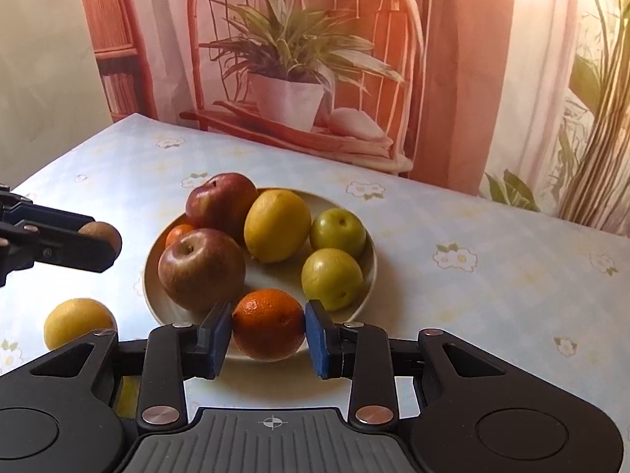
Prompt: Dragging both straight at the camera, does the green apple near (332, 277) reach it after the tangerine near (267, 321)? Format: JSON
Response: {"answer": "yes"}

Prompt: Flicking between left and right images of a stereo camera here, which would appear to jump less: the tangerine near (267, 321) or the green apple near (332, 277)? Format: JSON
Response: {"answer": "the green apple"}

